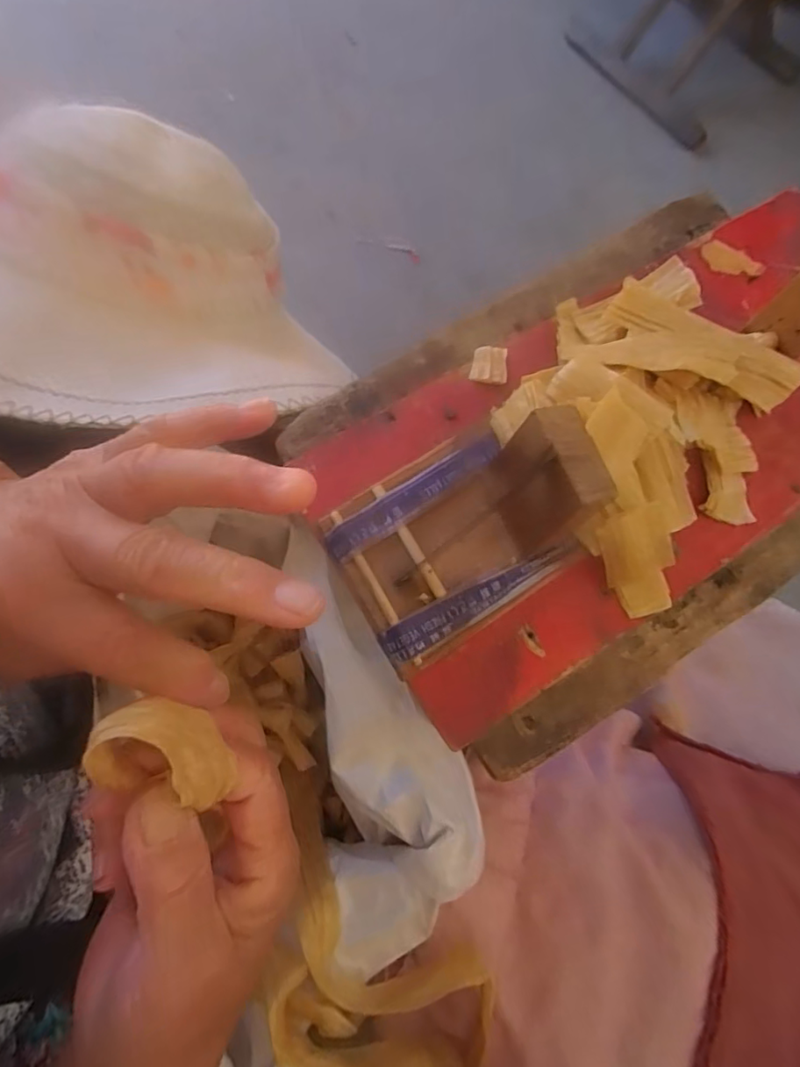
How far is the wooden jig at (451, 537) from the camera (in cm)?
24.2
